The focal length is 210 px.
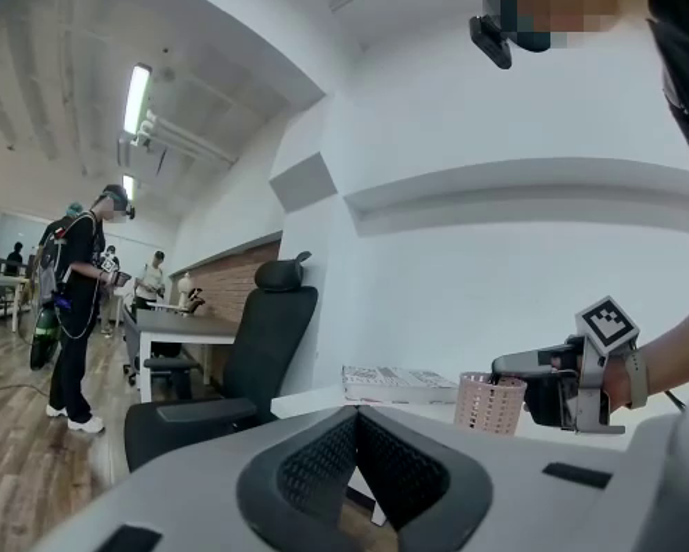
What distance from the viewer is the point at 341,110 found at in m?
1.01

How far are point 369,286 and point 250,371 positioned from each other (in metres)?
0.63

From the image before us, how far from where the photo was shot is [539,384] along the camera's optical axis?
0.18m

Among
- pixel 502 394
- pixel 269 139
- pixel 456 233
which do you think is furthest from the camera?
pixel 269 139

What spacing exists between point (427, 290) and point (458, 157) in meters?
0.52

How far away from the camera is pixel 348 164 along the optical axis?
1017mm

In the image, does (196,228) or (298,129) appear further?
(196,228)

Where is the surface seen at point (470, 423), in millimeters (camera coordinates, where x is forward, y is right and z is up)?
(191, 153, -177)

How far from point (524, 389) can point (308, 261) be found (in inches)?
35.92

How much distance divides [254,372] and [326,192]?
0.86m

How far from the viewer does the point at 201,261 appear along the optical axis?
2472mm

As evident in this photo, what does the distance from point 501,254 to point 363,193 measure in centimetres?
62.6

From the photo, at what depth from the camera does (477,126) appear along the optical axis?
64.4cm

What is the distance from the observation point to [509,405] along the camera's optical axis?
17.3 cm

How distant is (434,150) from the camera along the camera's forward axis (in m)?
0.74

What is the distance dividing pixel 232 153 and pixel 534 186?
3.37 meters

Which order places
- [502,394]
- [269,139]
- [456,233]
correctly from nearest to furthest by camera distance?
[502,394] < [456,233] < [269,139]

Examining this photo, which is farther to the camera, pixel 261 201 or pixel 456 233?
pixel 261 201

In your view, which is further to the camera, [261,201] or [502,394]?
[261,201]

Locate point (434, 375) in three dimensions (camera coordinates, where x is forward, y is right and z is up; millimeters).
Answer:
(486, 239, -260)

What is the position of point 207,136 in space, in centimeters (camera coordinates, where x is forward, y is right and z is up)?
(244.7, -193.9, 201.8)

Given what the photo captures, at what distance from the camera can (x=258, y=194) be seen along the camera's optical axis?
1713mm

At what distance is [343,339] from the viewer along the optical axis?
939 millimetres
